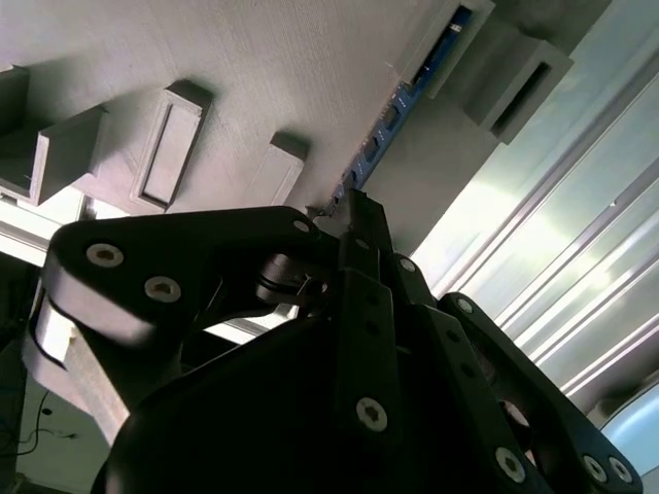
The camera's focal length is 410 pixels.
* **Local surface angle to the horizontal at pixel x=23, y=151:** 83 deg
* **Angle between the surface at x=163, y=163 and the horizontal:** 3 deg
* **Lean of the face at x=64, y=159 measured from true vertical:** 1 deg
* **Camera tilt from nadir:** 34 deg
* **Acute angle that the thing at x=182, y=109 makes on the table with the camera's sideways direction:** 61 deg
